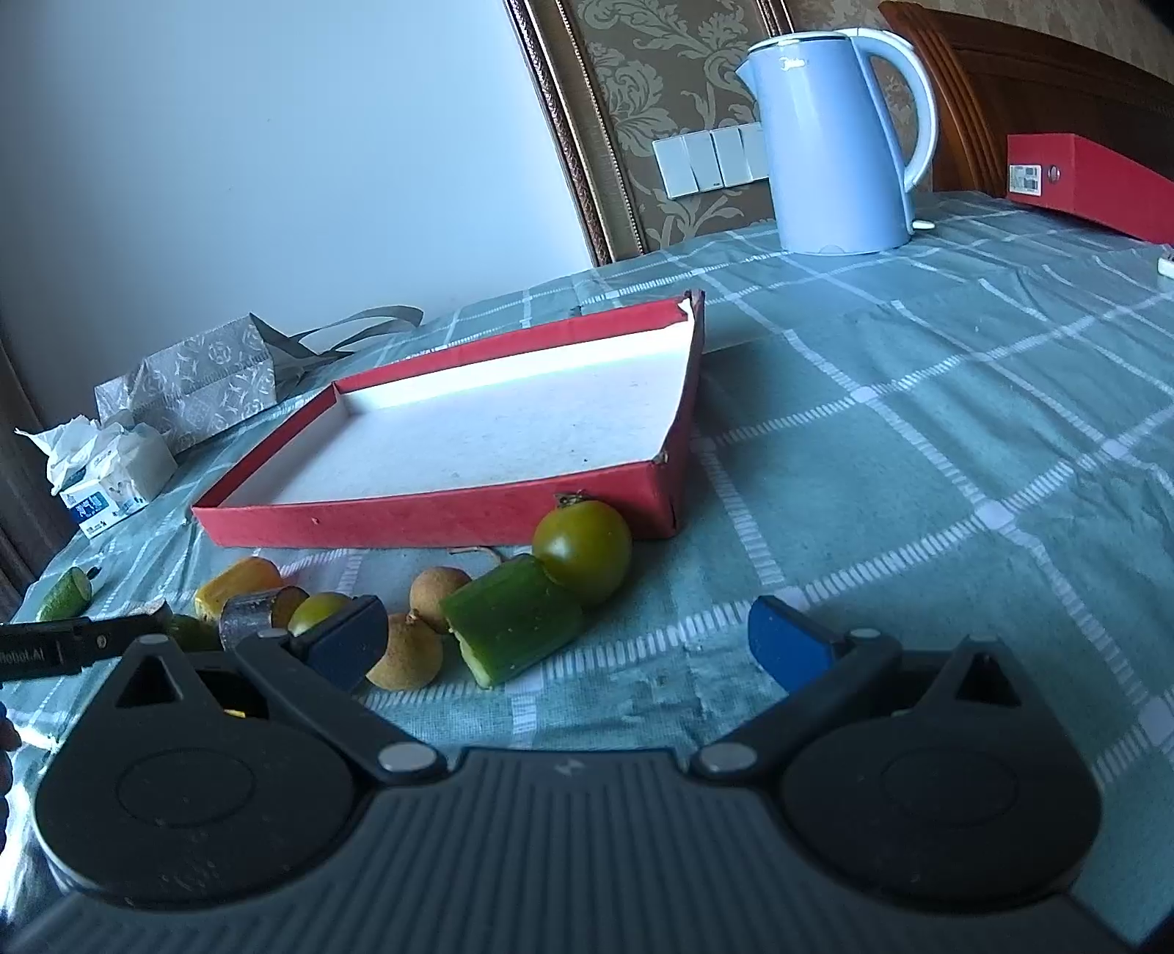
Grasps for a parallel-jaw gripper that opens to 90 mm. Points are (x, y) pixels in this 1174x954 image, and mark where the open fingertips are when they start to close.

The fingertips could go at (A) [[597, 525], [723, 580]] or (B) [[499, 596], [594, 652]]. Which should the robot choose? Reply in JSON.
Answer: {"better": "B", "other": "slips"}

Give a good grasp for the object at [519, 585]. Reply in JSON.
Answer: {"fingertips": [[453, 676], [658, 587]]}

